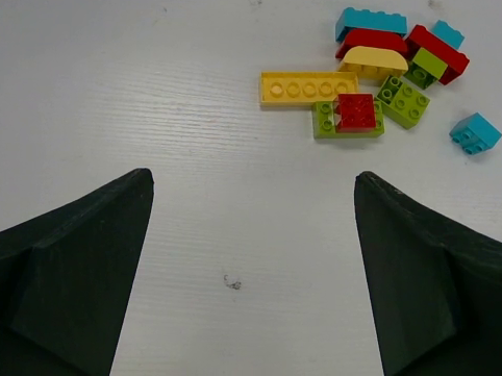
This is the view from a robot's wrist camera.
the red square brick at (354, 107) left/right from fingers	0.082 meters right
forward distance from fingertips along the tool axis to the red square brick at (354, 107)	0.161 meters
